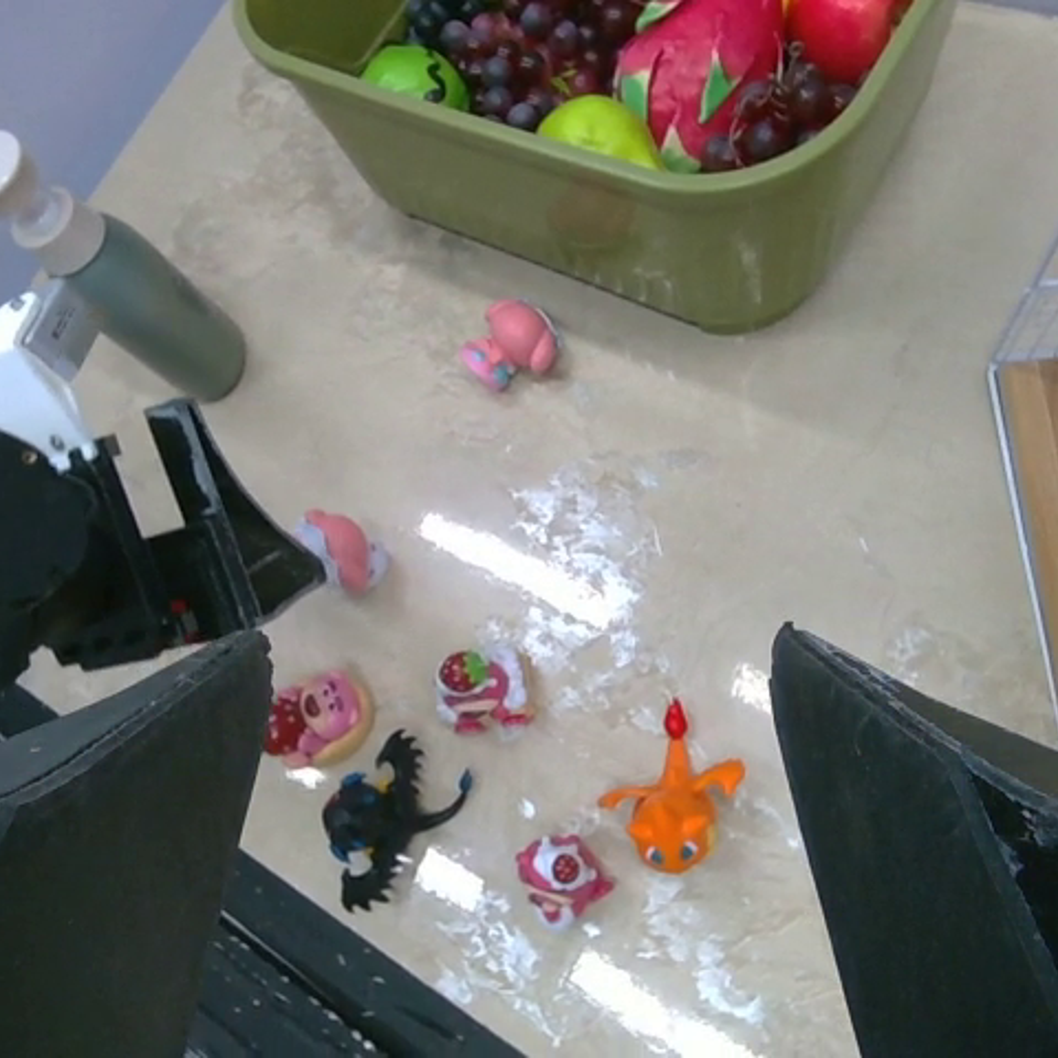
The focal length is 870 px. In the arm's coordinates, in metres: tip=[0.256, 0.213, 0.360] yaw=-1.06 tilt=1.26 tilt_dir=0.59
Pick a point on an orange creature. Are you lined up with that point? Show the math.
Orange creature: pixel (675, 814)
Spot straight below the gripper: (685, 796)
Error right in the picture ≈ -0.004 m
Error up in the picture ≈ -0.009 m
Picture right, in the arm's axes = (cos(yaw), sin(yaw)) = (cos(-1.06), sin(-1.06)) = (0.489, -0.872)
Picture up, in the arm's axes = (-sin(yaw), cos(yaw)) = (0.872, 0.489)
Move = error right × picture right + error up × picture up = -0.004 × (0.489, -0.872) + (-0.009) × (0.872, 0.489) = (-0.010, -0.001) m
Goal = tip + move = (0.256, 0.213) + (-0.010, -0.001) = (0.246, 0.212) m
Length of the move = √((-0.010)² + (-0.001)²) = 0.010 m
Lined up (within 0.02 m)? 0.010 < 0.02, so yes
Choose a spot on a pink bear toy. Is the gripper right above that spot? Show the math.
Pink bear toy: pixel (523, 342)
Spot straight below the gripper: (685, 796)
Error right in the picture ≈ -0.081 m
Error up in the picture ≈ 0.273 m
Picture right, in the arm's axes = (cos(yaw), sin(yaw)) = (cos(-1.06), sin(-1.06)) = (0.489, -0.872)
Picture up, in the arm's axes = (-sin(yaw), cos(yaw)) = (0.872, 0.489)
Move = error right × picture right + error up × picture up = -0.081 × (0.489, -0.872) + 0.273 × (0.872, 0.489) = (0.198, 0.204) m
Goal = tip + move = (0.256, 0.213) + (0.198, 0.204) = (0.454, 0.417) m
Length of the move = √(0.198² + 0.204²) = 0.284 m
Lined up (within 0.02 m)? 0.284 ≥ 0.02, so no
